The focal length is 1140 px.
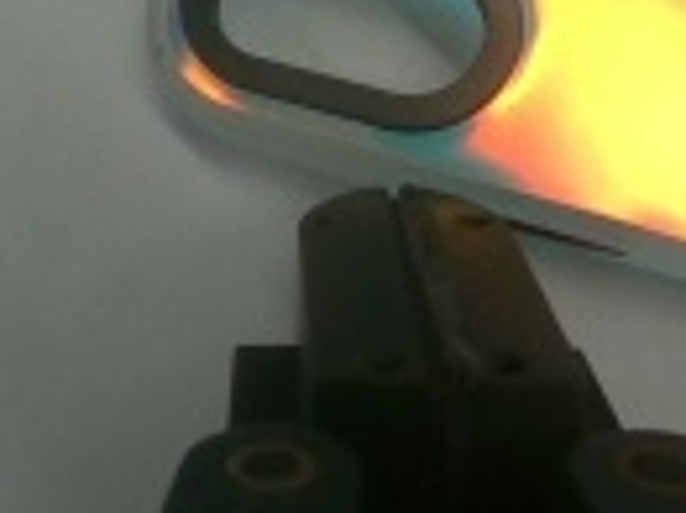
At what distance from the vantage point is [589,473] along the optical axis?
71 millimetres

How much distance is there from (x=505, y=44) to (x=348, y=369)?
0.165 ft

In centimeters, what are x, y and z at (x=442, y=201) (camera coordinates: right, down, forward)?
(0.9, -0.5, 10.7)

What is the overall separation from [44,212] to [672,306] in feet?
0.210

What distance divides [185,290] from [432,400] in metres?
0.046

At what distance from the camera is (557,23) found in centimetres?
11.5

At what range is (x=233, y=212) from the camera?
0.116 metres

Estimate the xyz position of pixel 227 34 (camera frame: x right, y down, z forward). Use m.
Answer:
(-0.012, -0.023, 0.119)

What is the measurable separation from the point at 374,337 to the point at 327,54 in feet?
0.152

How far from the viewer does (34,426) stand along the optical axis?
0.115 metres

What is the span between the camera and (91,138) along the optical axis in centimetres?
11.9

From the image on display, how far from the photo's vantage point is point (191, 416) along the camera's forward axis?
0.113 meters

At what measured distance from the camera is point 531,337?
80mm

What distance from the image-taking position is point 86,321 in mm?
116

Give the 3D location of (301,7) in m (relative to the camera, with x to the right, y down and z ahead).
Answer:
(-0.004, -0.026, 0.118)

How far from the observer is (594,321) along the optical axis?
11.0 cm
